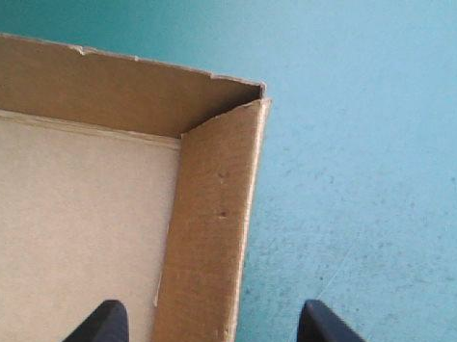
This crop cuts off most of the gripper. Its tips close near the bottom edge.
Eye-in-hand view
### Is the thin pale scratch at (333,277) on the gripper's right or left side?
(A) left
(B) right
B

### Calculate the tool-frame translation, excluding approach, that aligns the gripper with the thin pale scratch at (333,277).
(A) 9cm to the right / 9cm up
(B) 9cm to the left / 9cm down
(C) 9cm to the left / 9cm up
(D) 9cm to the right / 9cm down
D

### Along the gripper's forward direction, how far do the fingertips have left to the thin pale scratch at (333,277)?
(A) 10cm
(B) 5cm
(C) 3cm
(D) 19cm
D

